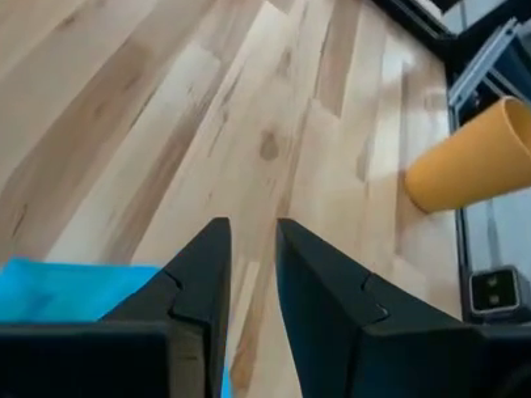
Operator: Approach-axis distance from fingertips to the yellow-orange cup, please.
Robot: About 10.4 inches.
Operator: how much to move the arm left or right and up or down so it lines up with the light blue cloth located at (38,292)
Robot: Left by 4.0 inches, down by 3.1 inches.
Operator: Moving forward 1.7 inches along where it's aimed, does the hand stay short of the light blue cloth located at (38,292)?
Robot: Yes.
